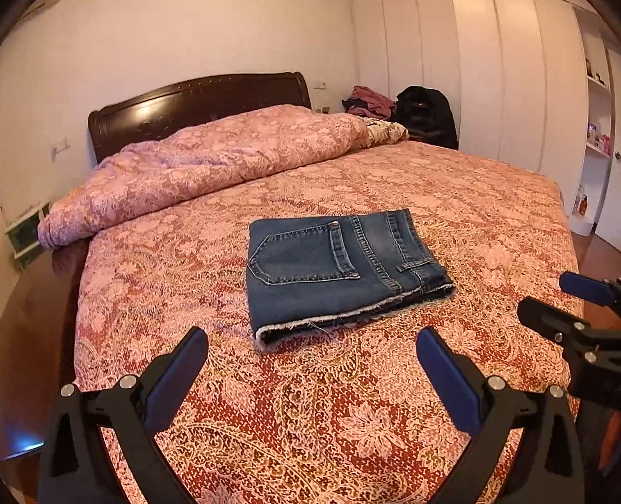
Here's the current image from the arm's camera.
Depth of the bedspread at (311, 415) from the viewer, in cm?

Around 19.0 cm

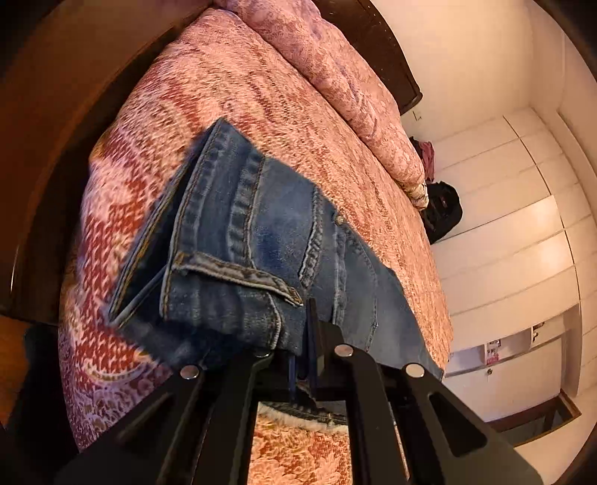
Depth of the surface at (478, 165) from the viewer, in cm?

Around 196.2 cm

